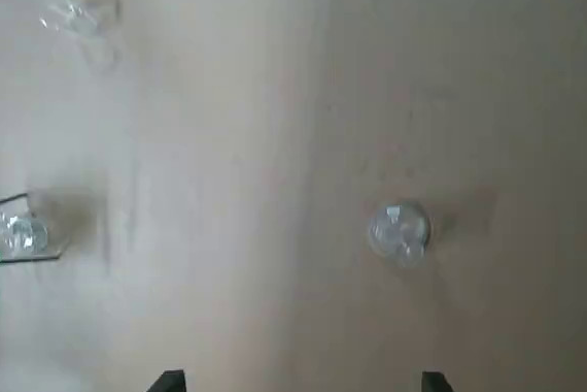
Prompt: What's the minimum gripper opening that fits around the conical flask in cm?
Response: 9.4 centimetres.

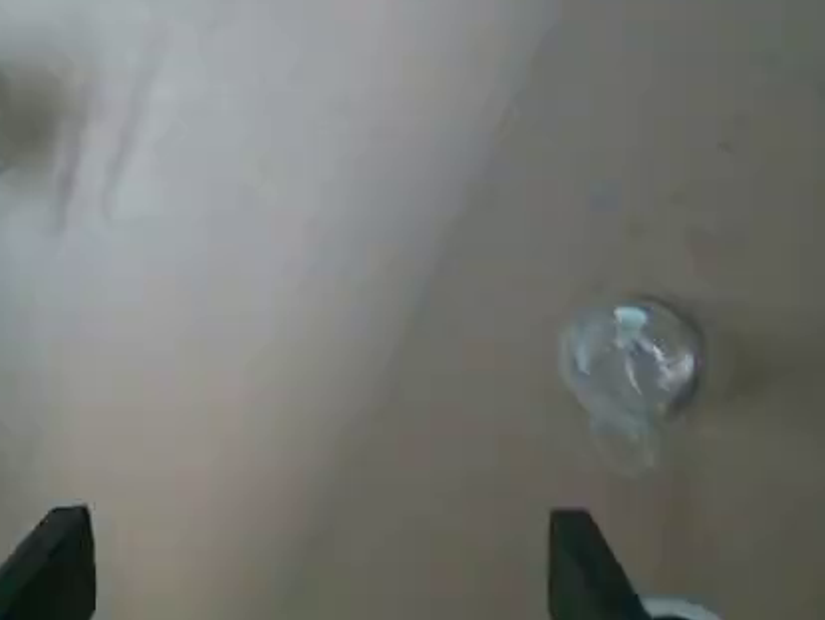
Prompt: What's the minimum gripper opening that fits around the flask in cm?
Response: 9.0 centimetres.

